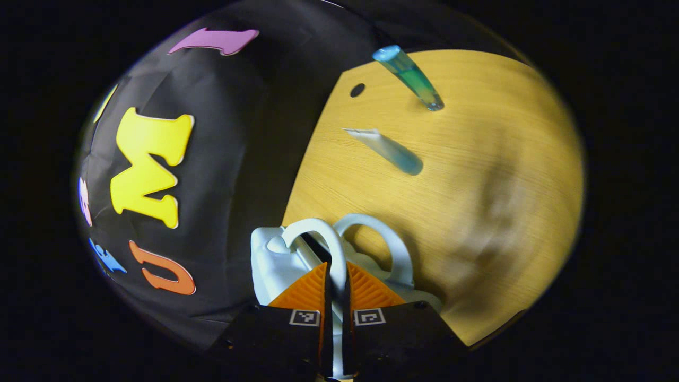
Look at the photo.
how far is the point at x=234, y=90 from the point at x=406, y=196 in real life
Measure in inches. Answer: 16.8 inches
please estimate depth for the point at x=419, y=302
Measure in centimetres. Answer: 6.3 centimetres
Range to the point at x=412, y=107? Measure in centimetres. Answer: 23.0 centimetres
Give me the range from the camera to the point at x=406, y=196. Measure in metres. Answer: 0.218 metres
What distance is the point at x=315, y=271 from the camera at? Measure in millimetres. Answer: 116 millimetres
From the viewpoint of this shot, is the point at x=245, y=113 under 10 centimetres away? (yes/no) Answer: No
